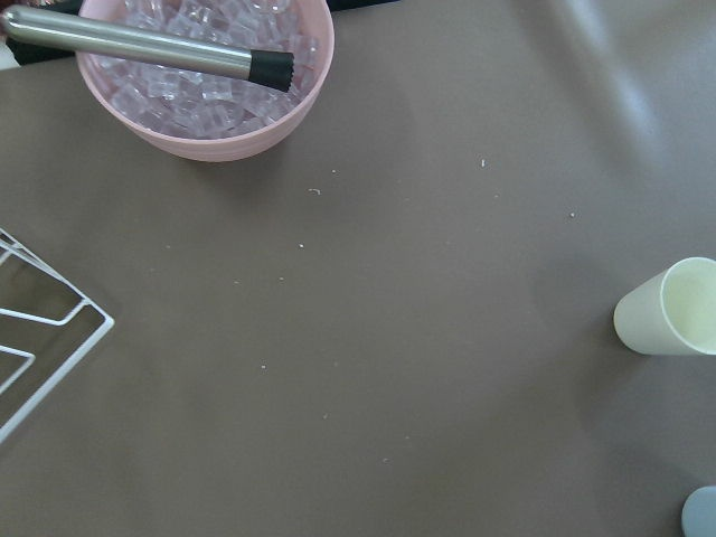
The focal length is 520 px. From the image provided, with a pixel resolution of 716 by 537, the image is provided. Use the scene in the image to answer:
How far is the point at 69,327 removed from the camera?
422 mm

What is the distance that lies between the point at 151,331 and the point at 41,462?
124 millimetres

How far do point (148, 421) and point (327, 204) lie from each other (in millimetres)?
236

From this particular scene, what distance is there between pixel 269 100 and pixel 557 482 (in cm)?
41.3

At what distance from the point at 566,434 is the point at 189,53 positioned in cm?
44.6

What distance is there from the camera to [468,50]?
1.777ft

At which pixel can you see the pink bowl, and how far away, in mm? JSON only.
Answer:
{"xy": [200, 145], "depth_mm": 403}

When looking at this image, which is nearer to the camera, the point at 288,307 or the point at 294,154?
the point at 288,307

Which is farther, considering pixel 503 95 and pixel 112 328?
pixel 503 95

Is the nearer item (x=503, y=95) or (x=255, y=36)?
(x=255, y=36)

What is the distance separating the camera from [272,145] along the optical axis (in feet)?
1.50

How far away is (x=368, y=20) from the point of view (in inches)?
21.15

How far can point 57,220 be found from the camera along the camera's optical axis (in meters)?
0.44

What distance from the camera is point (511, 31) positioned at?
55.5 centimetres

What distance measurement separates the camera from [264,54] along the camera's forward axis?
1.432 feet

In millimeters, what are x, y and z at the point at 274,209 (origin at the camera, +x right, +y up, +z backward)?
(-76, 56, -470)

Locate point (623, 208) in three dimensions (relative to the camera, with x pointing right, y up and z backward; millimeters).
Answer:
(261, 62, -511)

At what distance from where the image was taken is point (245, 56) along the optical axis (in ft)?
1.41
